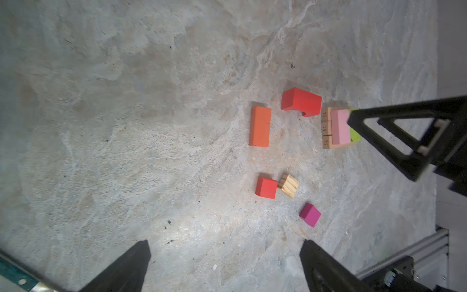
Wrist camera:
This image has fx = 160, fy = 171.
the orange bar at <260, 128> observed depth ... 263 millimeters
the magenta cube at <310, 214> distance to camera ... 308 millimeters
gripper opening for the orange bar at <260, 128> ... 33 millimeters
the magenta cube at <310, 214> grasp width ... 35 millimeters
